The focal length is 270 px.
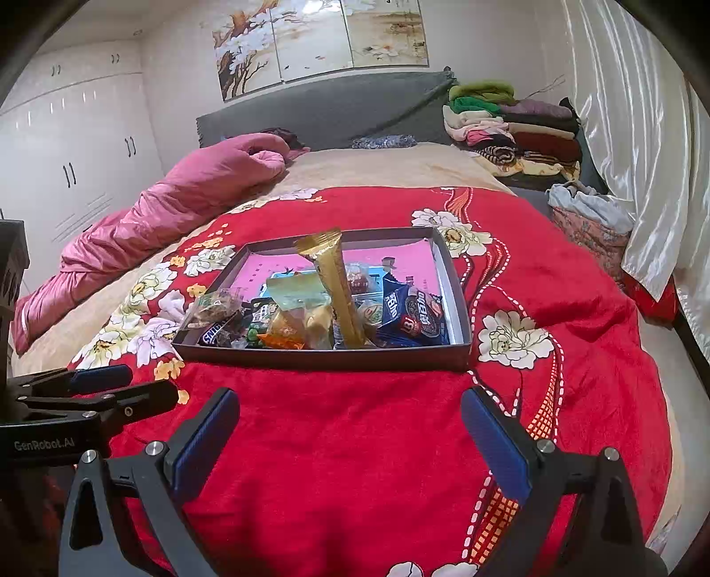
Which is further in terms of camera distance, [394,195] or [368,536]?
[394,195]

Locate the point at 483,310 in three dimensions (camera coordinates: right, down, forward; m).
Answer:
(0.138, 0.000, 0.263)

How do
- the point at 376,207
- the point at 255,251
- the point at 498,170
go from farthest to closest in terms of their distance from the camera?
the point at 498,170 > the point at 376,207 > the point at 255,251

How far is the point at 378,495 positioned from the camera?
6.07 inches

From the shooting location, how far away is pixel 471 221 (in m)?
0.47

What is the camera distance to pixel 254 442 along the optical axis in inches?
7.70

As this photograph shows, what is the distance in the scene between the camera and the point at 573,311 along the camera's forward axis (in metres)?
0.23

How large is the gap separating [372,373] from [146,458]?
0.18 meters

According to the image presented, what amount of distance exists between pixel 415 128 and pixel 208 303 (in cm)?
199.9

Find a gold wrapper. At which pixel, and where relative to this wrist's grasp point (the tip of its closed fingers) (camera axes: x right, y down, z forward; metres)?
(335, 289), offset (-0.014, -0.053, 0.085)

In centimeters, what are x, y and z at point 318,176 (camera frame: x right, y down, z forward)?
(-12.7, -50.2, 93.2)

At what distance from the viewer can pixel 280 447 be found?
0.628 feet

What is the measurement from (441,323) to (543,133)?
1.76 m

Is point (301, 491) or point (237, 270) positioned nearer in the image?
point (301, 491)

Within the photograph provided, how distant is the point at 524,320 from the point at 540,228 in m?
0.26

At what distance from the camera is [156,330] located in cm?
32.3

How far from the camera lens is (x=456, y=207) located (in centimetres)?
52.7

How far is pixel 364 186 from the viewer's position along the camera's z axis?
0.73 meters
